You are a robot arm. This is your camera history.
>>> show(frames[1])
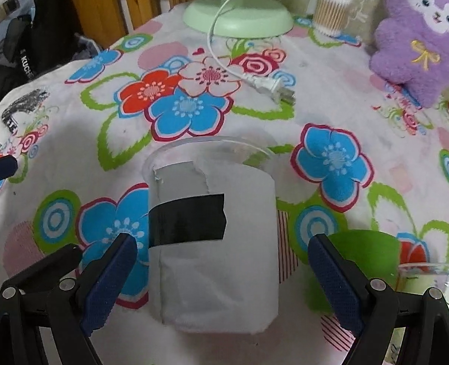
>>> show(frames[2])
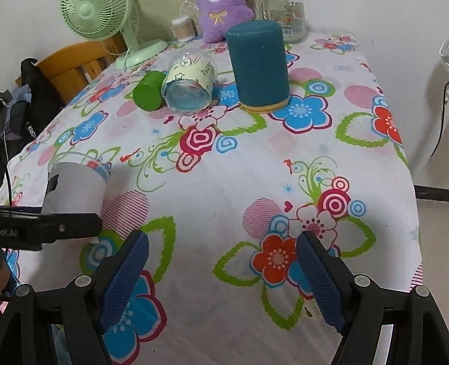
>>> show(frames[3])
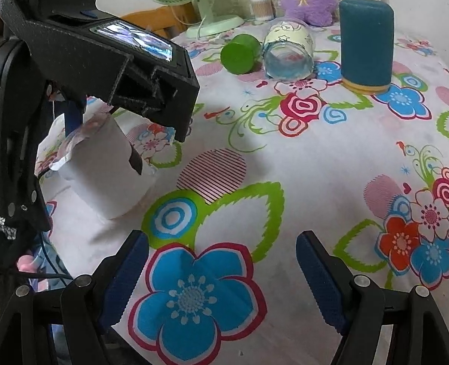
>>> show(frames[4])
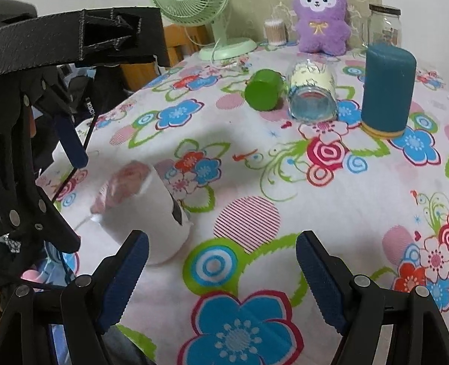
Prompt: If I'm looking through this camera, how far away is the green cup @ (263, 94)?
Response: about 0.301 m

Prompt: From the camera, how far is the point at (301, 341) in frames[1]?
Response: about 0.117 m

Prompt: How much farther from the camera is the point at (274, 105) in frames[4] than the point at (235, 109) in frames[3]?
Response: 0.061 m

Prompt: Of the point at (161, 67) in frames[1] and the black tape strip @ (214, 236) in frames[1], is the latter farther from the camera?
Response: nope

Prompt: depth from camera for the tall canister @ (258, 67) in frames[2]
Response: about 0.226 m

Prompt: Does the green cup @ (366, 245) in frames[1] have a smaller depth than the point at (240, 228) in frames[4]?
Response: yep

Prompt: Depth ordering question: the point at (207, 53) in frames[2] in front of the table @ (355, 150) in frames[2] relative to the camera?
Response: nope

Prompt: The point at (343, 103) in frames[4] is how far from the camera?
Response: about 0.299 m

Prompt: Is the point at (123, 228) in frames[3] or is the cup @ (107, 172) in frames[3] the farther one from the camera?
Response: the point at (123, 228) in frames[3]

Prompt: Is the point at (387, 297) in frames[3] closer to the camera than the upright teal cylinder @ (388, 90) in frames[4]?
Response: yep

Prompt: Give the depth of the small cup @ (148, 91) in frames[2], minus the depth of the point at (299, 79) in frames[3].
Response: 0.053 m

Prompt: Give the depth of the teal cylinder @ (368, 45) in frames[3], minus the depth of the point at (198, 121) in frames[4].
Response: -0.172 m

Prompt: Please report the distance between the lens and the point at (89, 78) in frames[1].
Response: about 0.225 m

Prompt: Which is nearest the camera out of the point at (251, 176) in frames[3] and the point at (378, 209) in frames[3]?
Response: the point at (378, 209) in frames[3]

